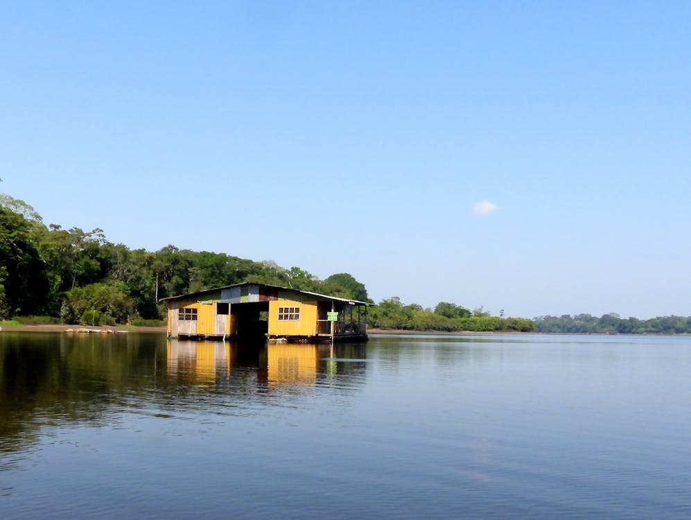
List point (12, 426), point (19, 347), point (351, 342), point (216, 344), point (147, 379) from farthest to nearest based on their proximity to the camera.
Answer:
point (351, 342) → point (216, 344) → point (19, 347) → point (147, 379) → point (12, 426)

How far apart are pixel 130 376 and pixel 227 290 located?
3598cm

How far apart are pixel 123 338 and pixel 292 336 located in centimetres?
1903

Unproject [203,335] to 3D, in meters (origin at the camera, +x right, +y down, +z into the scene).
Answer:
(-13.81, 7.31, 64.69)

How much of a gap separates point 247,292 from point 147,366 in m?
29.8

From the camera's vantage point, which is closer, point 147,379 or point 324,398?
point 324,398

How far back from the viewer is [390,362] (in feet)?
133

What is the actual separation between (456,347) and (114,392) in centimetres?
5243

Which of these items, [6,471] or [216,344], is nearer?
[6,471]

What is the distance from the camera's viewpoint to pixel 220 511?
989 cm

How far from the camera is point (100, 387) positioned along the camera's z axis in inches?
935

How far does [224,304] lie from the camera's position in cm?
6544

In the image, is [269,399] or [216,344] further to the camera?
[216,344]

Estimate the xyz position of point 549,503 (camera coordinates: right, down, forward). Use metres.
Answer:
(3.29, 3.92, 10.70)

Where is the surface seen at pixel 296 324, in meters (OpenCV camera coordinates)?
(-4.60, 5.99, 62.12)

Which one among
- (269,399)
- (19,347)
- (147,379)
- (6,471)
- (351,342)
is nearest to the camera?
(6,471)

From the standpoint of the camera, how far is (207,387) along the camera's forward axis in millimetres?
24703

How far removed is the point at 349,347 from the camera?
59.4m

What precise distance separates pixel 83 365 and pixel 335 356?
17679mm

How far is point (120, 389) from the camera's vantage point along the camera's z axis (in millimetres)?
23422

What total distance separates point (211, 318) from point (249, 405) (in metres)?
46.0

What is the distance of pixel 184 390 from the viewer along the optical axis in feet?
77.7

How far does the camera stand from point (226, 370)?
105ft
